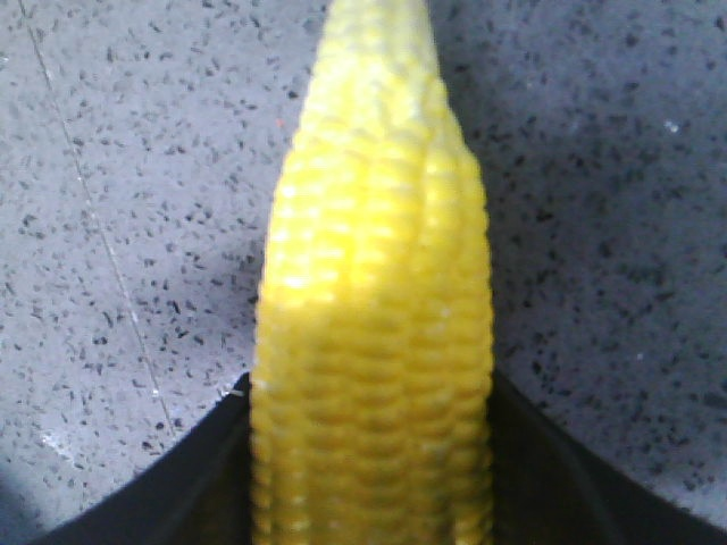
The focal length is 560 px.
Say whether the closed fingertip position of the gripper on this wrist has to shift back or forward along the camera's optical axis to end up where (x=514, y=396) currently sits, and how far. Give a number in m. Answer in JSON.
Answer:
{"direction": "back", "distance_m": 0.023}

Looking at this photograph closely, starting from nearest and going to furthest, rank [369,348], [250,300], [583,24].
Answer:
[369,348] → [583,24] → [250,300]

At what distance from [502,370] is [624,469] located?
0.033 m

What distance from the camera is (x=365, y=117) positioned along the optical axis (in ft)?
0.298

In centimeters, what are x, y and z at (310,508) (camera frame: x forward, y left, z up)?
(8.5, 0.7, -3.8)

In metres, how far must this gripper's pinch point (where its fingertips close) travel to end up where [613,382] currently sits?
0.052

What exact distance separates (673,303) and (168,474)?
10.1 cm

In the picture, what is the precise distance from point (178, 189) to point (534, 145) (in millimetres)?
81

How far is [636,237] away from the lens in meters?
0.116

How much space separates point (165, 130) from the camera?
0.132m

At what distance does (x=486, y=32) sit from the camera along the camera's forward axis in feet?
0.379

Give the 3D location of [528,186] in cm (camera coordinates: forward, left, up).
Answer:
(11.8, -3.5, 1.5)

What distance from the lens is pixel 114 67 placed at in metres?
0.132

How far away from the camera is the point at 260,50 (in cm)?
12.5

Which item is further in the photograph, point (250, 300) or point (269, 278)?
point (250, 300)

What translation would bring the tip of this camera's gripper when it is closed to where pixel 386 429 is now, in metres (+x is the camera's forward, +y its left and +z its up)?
(-0.032, -0.001, 0.006)

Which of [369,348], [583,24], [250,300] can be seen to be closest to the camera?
[369,348]

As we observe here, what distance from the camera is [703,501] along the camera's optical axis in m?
0.120

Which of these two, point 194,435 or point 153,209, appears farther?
point 153,209

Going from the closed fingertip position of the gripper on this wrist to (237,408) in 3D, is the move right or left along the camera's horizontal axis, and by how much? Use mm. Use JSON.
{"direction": "left", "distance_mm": 24}

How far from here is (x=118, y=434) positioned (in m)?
0.145

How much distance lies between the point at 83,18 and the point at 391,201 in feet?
0.312

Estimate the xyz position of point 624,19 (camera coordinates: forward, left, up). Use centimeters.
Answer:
(11.1, -5.2, 4.7)

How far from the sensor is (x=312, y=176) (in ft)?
0.294

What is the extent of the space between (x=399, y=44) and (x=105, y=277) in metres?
0.093

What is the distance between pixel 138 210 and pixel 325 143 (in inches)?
2.61

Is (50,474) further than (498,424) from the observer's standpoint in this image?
Yes
